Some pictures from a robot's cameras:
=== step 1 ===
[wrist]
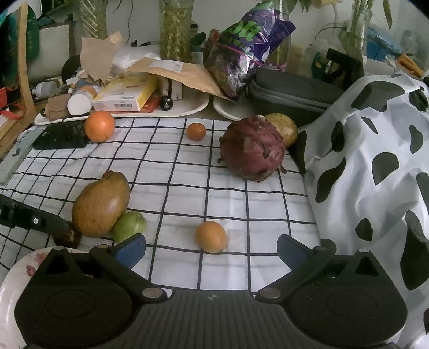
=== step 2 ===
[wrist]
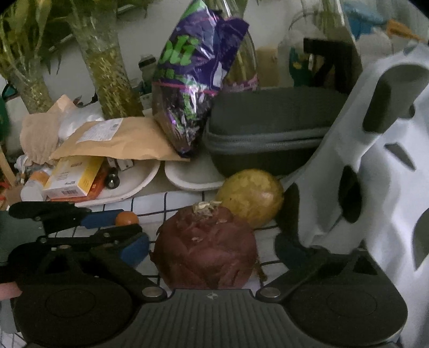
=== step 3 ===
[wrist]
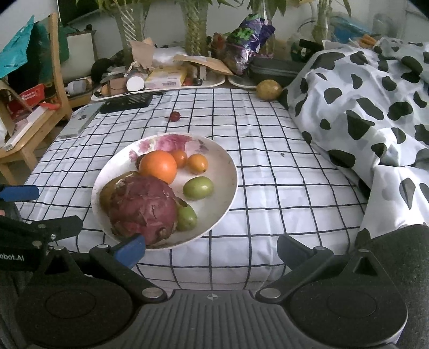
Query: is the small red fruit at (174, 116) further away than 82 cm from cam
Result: no
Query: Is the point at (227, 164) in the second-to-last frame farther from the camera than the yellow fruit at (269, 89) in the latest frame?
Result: no
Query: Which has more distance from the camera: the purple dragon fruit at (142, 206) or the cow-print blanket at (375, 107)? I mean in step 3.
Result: cow-print blanket
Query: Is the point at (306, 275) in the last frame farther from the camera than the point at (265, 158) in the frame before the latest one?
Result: no
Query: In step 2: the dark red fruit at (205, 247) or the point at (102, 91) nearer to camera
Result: dark red fruit at (205, 247)
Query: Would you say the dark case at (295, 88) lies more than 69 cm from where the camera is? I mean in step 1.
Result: no
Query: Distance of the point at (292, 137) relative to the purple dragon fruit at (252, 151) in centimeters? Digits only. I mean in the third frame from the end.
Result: 10
